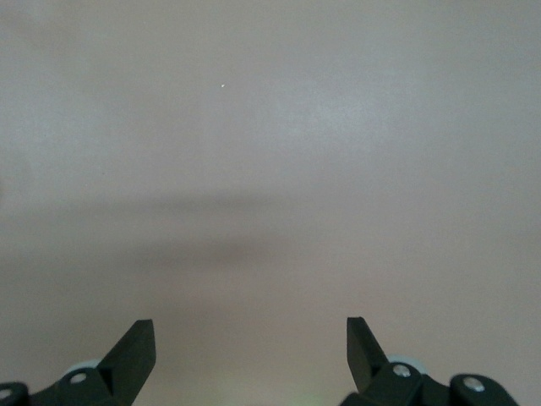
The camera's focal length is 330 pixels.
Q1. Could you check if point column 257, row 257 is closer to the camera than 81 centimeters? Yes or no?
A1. yes

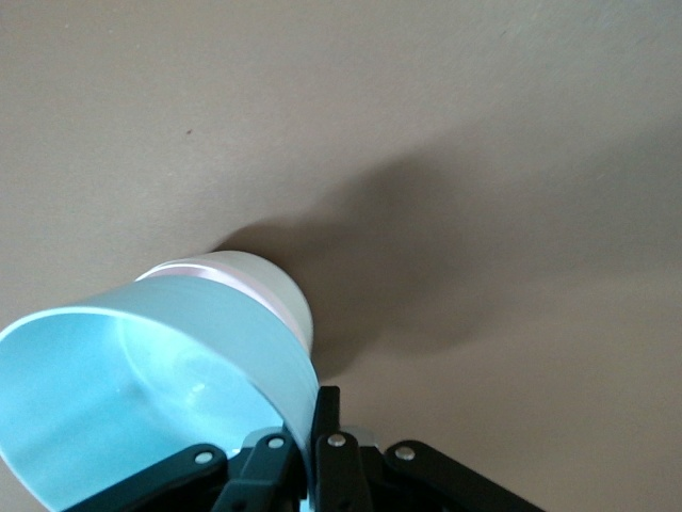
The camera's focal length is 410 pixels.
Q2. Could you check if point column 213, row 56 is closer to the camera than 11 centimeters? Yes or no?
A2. no

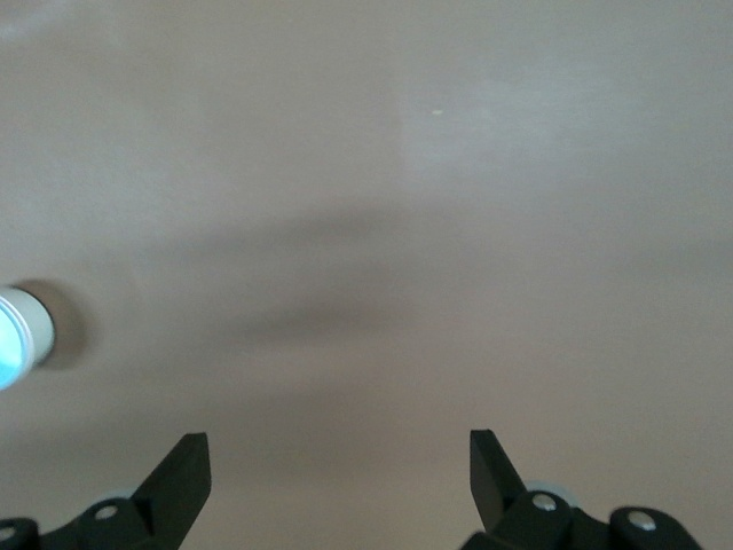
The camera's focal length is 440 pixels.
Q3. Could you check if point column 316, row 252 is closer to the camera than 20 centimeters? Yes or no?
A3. no

